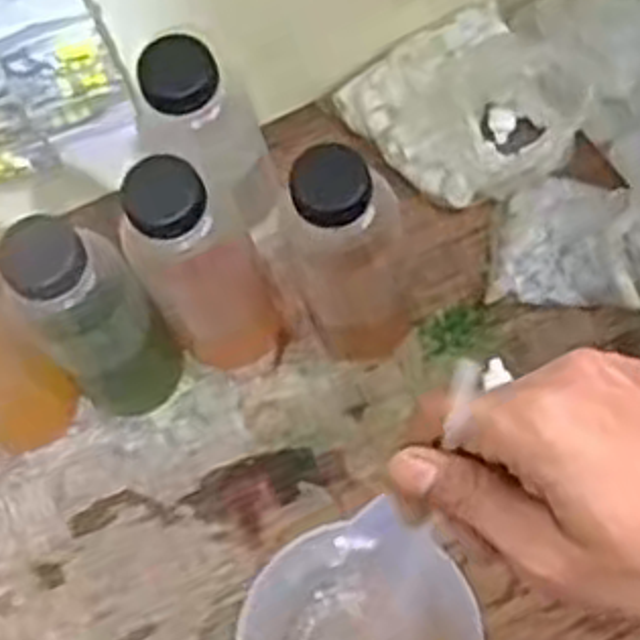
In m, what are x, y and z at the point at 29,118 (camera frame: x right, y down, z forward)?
(-0.152, -0.106, 0.673)

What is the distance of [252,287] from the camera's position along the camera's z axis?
0.713m

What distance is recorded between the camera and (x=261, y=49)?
779 mm

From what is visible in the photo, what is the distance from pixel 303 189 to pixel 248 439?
20.4 centimetres

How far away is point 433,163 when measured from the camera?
783 mm

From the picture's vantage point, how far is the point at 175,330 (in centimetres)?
71.6

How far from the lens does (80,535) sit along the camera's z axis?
0.755 metres

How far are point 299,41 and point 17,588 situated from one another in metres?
0.372

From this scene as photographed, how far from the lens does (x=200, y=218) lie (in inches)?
24.59

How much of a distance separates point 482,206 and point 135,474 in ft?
0.891

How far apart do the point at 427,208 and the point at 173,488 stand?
0.236 metres

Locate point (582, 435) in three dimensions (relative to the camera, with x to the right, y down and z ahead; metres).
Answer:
(0.079, 0.035, 0.371)

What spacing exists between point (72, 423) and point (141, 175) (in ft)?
0.694

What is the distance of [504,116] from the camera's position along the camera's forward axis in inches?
31.71

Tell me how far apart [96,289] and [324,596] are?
193 mm

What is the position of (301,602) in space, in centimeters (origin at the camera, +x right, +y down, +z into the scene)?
(-0.9, 14.3, 63.4)

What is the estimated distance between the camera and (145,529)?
750 mm

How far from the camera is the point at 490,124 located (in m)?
0.807
